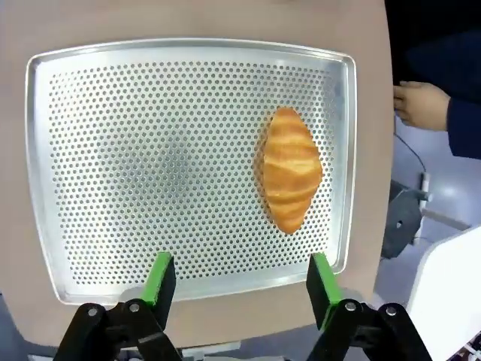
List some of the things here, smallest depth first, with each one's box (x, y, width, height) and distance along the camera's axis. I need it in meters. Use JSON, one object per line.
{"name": "black plastic part", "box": [152, 257, 24, 72], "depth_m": 0.105}
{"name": "black plastic part", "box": [306, 255, 25, 74], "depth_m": 0.110}
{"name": "golden brown bread", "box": [263, 108, 59, 126], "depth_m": 0.278}
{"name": "perforated metal tray", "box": [26, 38, 330, 266], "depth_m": 0.281}
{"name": "white chair", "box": [407, 226, 74, 135], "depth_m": 0.520}
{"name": "black plastic part", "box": [381, 180, 41, 79], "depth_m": 1.006}

